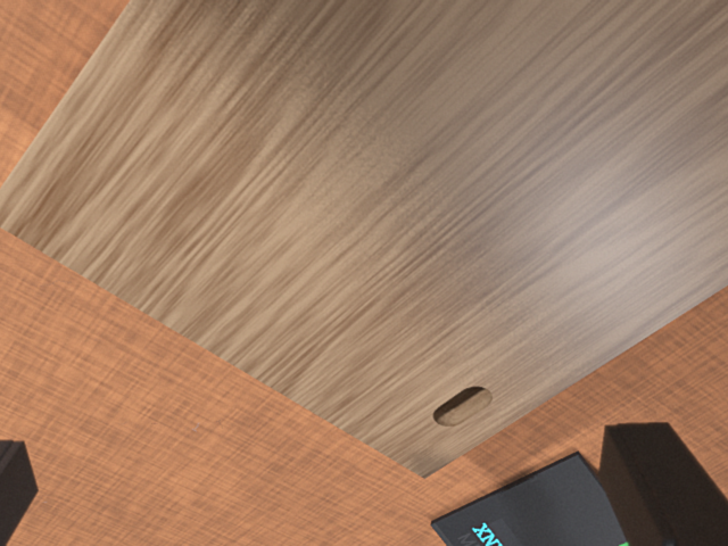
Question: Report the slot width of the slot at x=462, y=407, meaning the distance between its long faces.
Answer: 1.2 cm

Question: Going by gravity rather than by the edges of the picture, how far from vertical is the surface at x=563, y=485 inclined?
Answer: 68°

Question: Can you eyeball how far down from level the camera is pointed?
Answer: 53°

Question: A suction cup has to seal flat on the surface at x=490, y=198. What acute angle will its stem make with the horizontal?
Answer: 90°

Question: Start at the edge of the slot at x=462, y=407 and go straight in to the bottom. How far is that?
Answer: 1.1 cm

